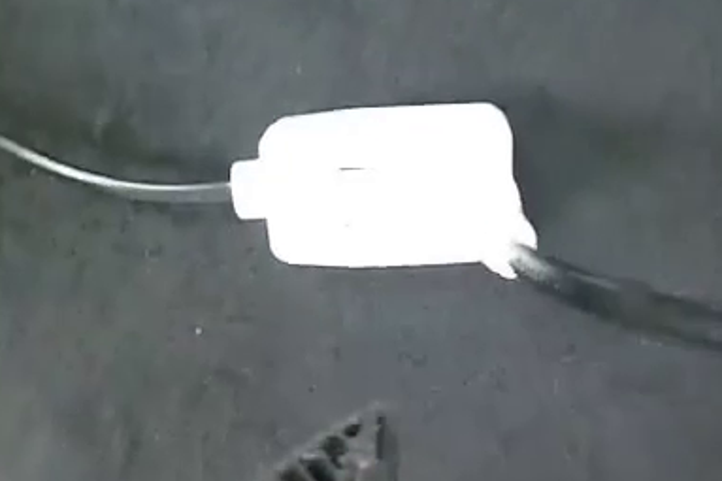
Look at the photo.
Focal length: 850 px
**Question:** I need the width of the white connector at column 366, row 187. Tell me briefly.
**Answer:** About 0.03 meters.

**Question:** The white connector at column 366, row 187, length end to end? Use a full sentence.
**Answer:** I make the white connector at column 366, row 187 about 0.06 meters.

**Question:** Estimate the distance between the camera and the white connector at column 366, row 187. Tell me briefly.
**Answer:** Roughly 0.17 meters from the viewpoint.

